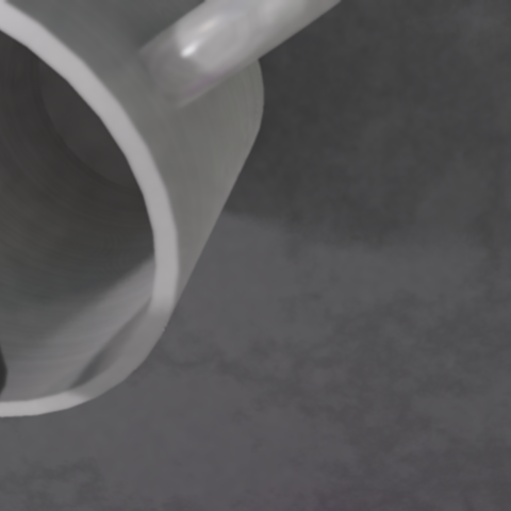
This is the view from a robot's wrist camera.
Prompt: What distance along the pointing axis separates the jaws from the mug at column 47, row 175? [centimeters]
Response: 8

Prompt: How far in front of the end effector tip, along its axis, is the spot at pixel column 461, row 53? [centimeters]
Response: 10

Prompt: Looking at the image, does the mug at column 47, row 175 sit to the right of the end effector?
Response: No

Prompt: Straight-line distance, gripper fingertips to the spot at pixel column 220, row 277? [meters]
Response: 0.11

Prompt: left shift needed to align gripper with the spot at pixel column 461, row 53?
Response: No

